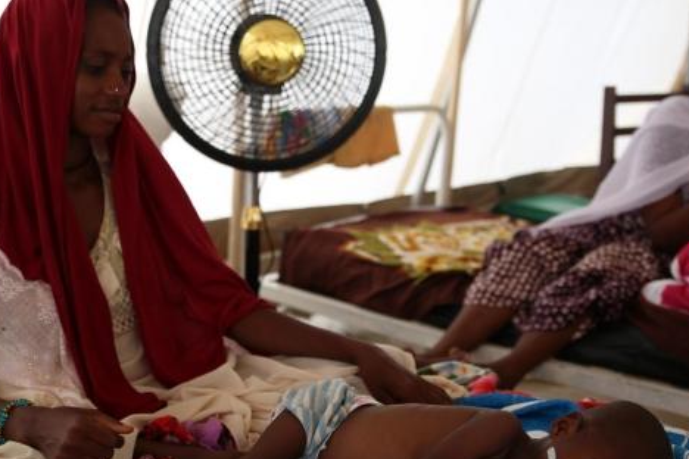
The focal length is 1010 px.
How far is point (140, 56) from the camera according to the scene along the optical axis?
385 cm

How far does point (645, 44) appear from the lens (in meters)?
7.52

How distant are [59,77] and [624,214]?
236cm

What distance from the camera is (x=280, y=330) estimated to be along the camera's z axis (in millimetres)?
2185

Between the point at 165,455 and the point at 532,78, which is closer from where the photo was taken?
the point at 165,455

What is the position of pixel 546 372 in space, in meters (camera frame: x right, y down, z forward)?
(0.62, 0.44, 3.14)

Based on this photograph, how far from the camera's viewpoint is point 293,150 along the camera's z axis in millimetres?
2801

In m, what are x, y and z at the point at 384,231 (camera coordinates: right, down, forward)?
(0.17, 0.01, 4.21)

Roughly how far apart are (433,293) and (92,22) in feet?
6.62

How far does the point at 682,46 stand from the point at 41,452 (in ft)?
23.6

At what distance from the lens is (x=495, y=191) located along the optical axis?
258 inches

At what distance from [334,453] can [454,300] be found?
1.82 meters

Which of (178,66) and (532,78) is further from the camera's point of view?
(532,78)

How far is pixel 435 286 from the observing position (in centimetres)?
362

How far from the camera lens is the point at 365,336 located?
4.41 m

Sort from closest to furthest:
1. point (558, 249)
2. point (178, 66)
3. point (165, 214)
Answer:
point (165, 214) < point (178, 66) < point (558, 249)

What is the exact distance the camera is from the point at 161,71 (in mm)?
2632

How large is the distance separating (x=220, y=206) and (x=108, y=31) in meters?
3.03

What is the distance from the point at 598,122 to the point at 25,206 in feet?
19.8

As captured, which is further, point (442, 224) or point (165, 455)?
point (442, 224)

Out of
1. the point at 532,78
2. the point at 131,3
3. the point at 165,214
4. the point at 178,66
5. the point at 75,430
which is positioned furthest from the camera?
the point at 532,78

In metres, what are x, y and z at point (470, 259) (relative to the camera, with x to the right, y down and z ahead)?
(0.47, 0.11, 3.82)

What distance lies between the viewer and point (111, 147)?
6.58ft
